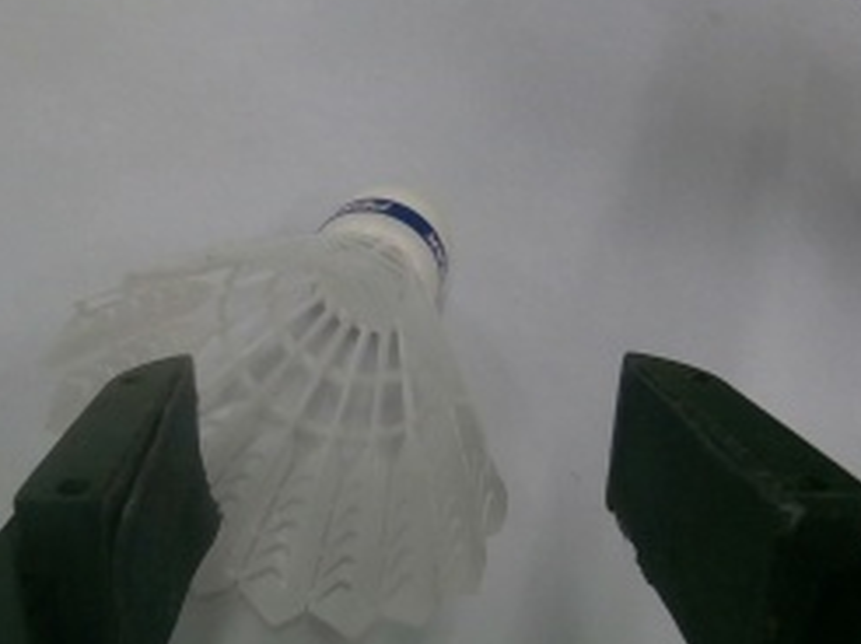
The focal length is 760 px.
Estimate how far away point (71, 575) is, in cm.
6.8
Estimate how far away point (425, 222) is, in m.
0.137
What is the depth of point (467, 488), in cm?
14.2
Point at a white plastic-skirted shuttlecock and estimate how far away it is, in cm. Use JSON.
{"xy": [355, 481], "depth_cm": 13.8}
